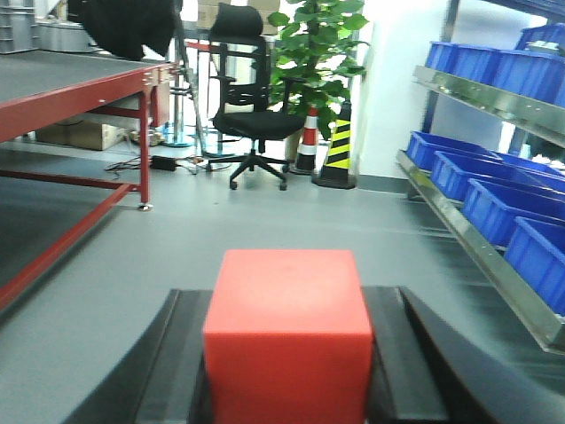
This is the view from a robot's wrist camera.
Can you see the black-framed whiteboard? no
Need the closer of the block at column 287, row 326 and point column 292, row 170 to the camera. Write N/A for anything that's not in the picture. the block at column 287, row 326
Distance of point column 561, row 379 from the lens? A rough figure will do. 1.6 meters
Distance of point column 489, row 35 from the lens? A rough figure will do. 2.7 meters
